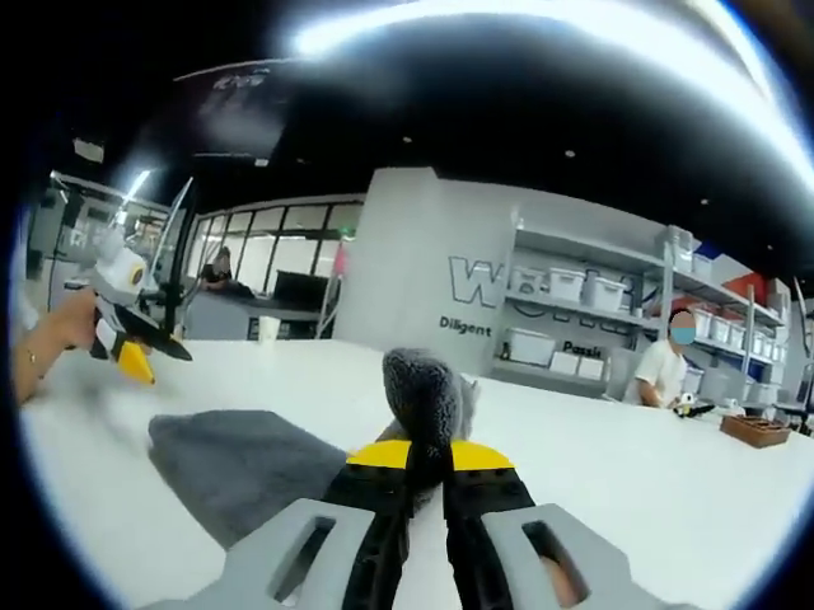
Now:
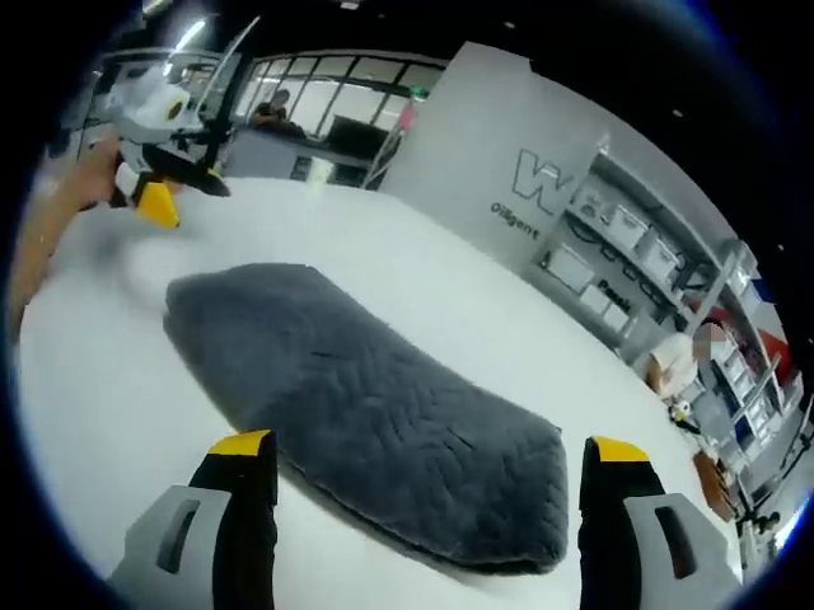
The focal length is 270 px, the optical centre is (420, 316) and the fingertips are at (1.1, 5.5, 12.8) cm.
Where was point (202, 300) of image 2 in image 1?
[178, 431]
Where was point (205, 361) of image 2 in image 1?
[185, 485]
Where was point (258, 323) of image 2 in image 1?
[227, 456]
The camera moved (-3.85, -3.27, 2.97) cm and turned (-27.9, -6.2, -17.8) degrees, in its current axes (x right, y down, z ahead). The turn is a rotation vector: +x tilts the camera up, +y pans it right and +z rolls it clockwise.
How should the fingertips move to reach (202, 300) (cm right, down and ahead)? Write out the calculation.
Same point in image 1: (178, 431)
Lens distortion: too large to triangulate
Depth by eye ≈ 17.4 cm
Right of the camera ≈ -18.6 cm
Down from the camera ≈ -1.4 cm
Offset = (right, down, depth) - fingertips = (-18.6, -1.4, 17.4) - (1.1, 5.5, 12.8) = (-19.7, -6.9, 4.6) cm
Would closing now pinch that exact spot? no
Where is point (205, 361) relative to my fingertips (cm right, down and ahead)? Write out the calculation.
Same point in image 1: (185, 485)
Lens distortion: too large to triangulate
Depth by eye ≈ 14.8 cm
Right of the camera ≈ -15.7 cm
Down from the camera ≈ 3.3 cm
Offset = (right, down, depth) - fingertips = (-15.7, 3.3, 14.8) - (1.1, 5.5, 12.8) = (-16.8, -2.2, 2.0) cm
Would closing now pinch that exact spot? no
